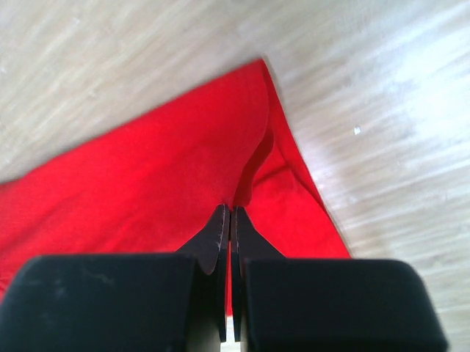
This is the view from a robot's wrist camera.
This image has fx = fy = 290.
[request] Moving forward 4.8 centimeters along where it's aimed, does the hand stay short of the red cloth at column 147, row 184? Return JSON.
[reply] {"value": true}
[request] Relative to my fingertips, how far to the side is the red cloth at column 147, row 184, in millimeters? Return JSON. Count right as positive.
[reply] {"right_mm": -81}
